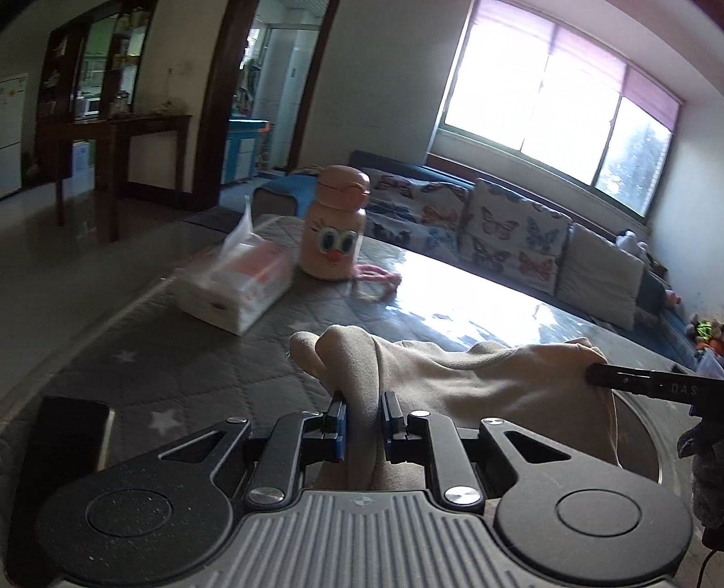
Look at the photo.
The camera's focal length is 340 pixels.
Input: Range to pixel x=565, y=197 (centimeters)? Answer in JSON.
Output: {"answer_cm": 222.1}
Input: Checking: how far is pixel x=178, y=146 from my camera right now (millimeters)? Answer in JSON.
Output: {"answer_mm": 2013}
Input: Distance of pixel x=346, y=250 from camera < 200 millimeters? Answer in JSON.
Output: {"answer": false}
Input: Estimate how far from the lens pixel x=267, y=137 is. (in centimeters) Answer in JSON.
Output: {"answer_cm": 338.3}
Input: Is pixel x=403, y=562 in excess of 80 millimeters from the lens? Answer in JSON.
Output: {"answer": false}
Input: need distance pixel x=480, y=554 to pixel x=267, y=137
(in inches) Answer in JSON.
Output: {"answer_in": 162.3}
